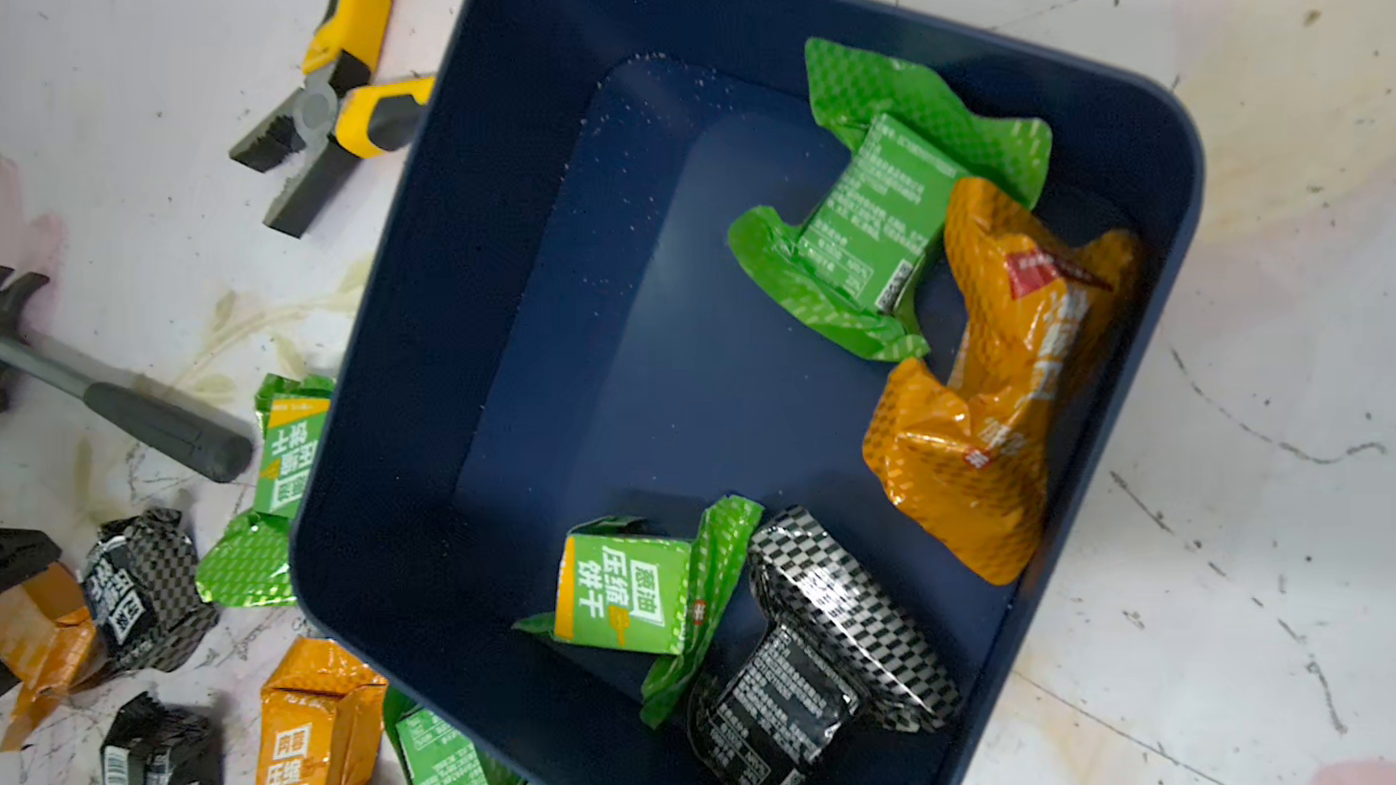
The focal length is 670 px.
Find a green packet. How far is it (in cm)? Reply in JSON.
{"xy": [245, 567], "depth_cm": 23.7}
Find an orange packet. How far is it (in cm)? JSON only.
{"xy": [958, 442], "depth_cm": 16.6}
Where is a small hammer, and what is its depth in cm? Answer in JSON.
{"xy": [172, 429], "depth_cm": 26.7}
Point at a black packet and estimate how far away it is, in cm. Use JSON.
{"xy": [159, 750], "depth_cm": 25.8}
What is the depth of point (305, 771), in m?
0.235
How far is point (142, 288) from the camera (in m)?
0.290
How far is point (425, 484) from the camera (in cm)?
22.5
